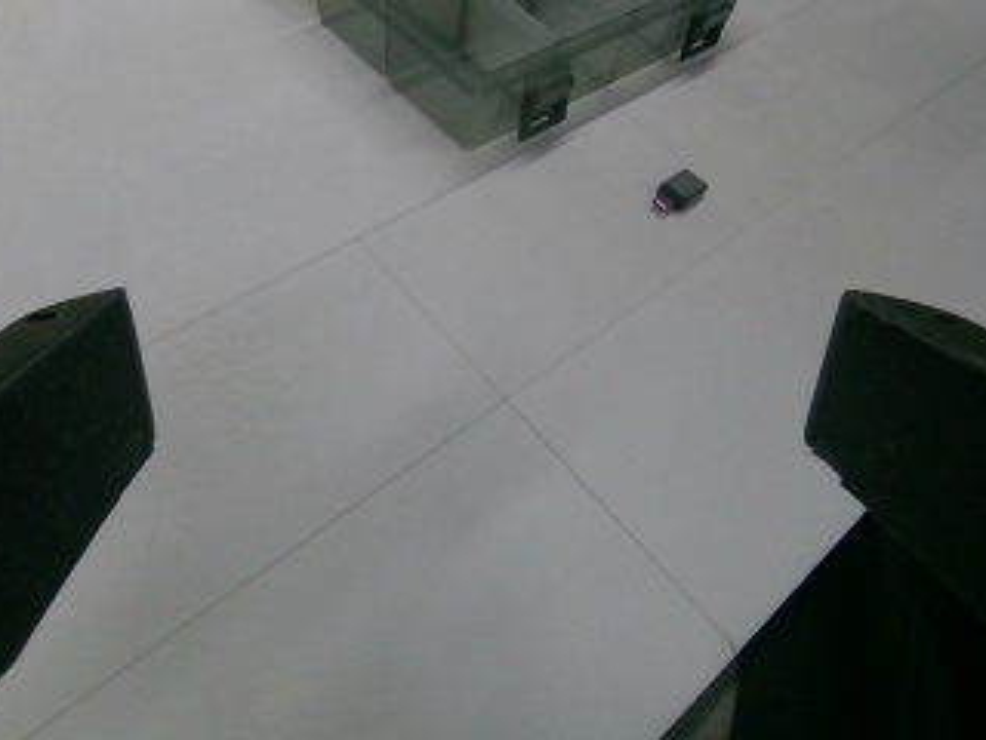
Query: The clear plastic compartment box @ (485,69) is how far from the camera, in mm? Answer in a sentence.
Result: In this image, the depth of the clear plastic compartment box @ (485,69) is roughly 274mm.
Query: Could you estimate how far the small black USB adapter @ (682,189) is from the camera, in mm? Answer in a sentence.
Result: The small black USB adapter @ (682,189) has a depth from the camera of 298mm.
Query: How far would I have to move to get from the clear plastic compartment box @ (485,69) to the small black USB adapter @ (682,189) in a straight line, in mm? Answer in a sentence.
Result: The segment joining the clear plastic compartment box @ (485,69) and the small black USB adapter @ (682,189) has a length of 102mm.
